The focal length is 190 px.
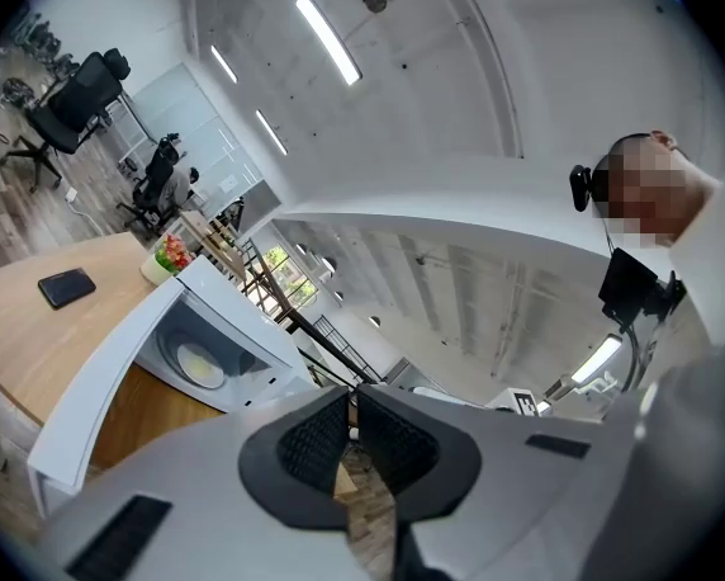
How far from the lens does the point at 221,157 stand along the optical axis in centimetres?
332.5

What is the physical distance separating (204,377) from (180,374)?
70 millimetres

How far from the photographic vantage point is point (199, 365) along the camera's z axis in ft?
1.305

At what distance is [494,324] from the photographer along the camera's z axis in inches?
132.68

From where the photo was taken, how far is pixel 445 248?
3195mm

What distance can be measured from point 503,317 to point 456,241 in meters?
2.775

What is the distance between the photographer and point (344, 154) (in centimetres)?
330.0

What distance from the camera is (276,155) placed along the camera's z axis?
4.081 m

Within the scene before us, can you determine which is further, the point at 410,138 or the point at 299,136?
the point at 299,136

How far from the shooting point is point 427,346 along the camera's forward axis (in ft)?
18.793

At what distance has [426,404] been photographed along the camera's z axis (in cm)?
7.9

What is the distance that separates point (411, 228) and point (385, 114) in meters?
2.046

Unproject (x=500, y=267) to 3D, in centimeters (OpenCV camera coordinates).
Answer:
(205.7, -34.7, 254.4)

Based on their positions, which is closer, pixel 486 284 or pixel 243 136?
pixel 486 284

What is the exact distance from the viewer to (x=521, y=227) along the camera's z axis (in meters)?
0.849

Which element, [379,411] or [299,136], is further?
[299,136]

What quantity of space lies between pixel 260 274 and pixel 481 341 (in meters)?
4.701

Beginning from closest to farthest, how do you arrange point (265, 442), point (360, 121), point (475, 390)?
point (265, 442) → point (360, 121) → point (475, 390)

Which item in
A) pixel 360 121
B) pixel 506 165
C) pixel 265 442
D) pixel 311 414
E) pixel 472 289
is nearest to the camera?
pixel 265 442

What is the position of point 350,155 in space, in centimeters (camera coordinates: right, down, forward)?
(-20.5, -258.8, 322.2)

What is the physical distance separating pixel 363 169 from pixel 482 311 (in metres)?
3.565

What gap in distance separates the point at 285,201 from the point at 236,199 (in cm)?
130.7

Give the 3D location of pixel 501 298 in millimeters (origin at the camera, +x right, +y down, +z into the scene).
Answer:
(2346, 140, 2881)
